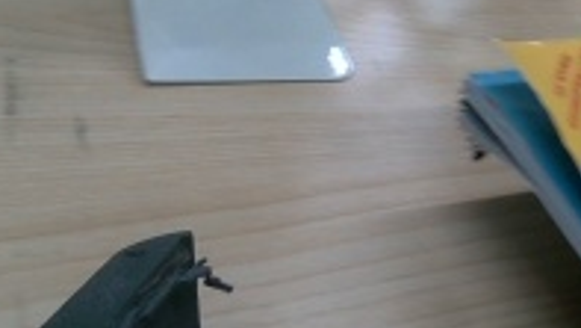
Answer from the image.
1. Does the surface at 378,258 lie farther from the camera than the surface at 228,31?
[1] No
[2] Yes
[1] No
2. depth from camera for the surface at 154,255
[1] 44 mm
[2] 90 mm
[2] 90 mm
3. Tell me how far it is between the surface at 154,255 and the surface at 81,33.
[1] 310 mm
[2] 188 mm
[2] 188 mm
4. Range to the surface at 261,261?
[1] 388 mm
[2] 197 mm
[2] 197 mm
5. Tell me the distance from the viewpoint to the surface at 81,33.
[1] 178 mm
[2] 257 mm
[2] 257 mm
